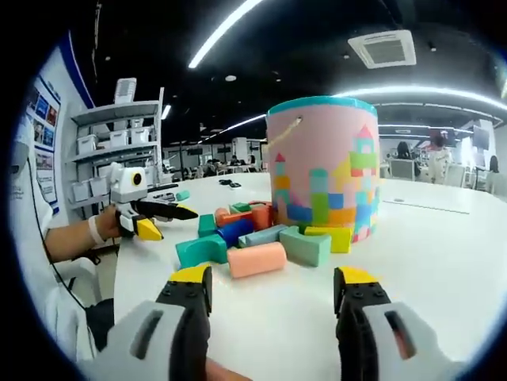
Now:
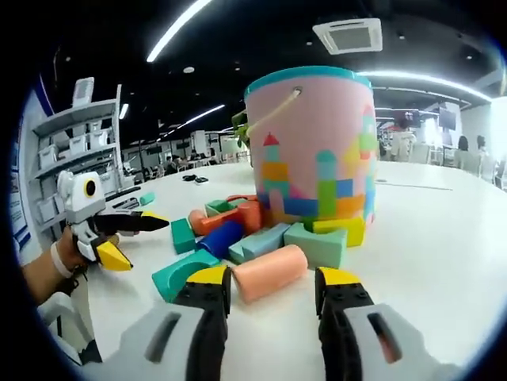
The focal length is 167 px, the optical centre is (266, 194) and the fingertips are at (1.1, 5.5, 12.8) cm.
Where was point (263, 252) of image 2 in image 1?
[258, 243]
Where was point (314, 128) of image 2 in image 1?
[310, 150]
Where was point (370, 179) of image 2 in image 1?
[364, 195]
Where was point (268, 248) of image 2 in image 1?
[263, 240]
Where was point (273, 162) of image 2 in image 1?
[281, 175]
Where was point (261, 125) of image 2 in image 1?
[274, 145]
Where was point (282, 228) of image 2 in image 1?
[280, 228]
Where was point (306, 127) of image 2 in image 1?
[304, 148]
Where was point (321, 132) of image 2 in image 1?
[316, 152]
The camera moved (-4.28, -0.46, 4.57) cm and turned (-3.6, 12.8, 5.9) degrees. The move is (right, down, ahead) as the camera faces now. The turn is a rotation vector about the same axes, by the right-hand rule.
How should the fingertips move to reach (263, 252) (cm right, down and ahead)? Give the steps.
Same point in image 1: (258, 243)
Lens distortion: small
Without the rotation = (258, 243) rotated by (3.6, -12.8, -5.9) degrees = (225, 236)
Shift in x = 225 - 263 = -38 px
Pixels from centre = 225 - 266 = -41 px
Depth = (focal length × move right - pixels from centre × move ahead) / shift = (167 × (-4.28) - (-41) × 4.57) / (-38) = (-714.76 - (-187.37)) / (-38) = -527.39 / (-38) = 13.9 cm
Right of the camera ≈ -0.2 cm
Down from the camera ≈ 5.0 cm
From the fingertips = (right, down, depth) - fingertips = (-0.2, 5.0, 13.9) - (1.1, 5.5, 12.8) = (-1.3, -0.5, 1.1) cm
Between the fingers? maybe
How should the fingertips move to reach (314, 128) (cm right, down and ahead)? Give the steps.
Same point in image 1: (310, 150)
Lens distortion: small
Without the rotation = (310, 150) rotated by (3.6, -12.8, -5.9) degrees = (267, 138)
Shift in x = 267 - 314 = -47 px
Pixels from centre = 267 - 266 = 1 px
Depth = (focal length × move right - pixels from centre × move ahead) / shift = (167 × (-4.28) - 1 × 4.57) / (-47) = (-714.76 - 4.57) / (-47) = -719.33 / (-47) = 15.3 cm
Right of the camera ≈ 4.8 cm
Down from the camera ≈ -6.5 cm
From the fingertips = (right, down, depth) - fingertips = (4.8, -6.5, 15.3) - (1.1, 5.5, 12.8) = (3.7, -12.0, 2.5) cm
Between the fingers? no
